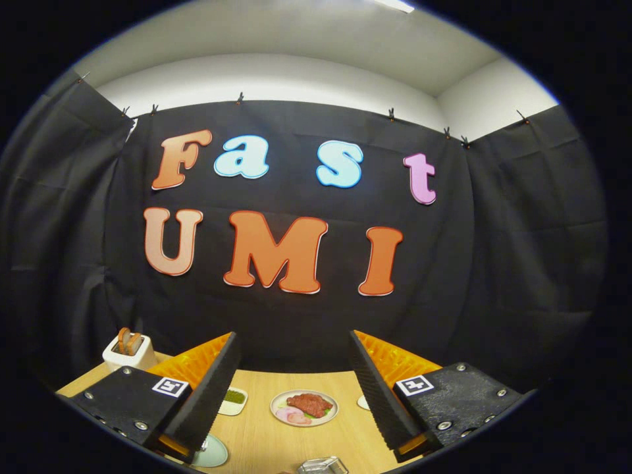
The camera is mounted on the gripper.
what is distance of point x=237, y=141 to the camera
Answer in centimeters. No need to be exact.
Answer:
It's roughly 80 cm from the lens.
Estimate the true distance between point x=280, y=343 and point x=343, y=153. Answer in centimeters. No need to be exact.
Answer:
About 91 cm, straight-line.
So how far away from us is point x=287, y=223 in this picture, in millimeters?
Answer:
777 mm or so.
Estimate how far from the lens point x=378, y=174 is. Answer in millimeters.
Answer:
834 mm or so.
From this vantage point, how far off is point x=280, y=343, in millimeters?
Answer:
734 mm.
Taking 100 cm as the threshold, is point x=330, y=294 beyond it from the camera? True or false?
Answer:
False.
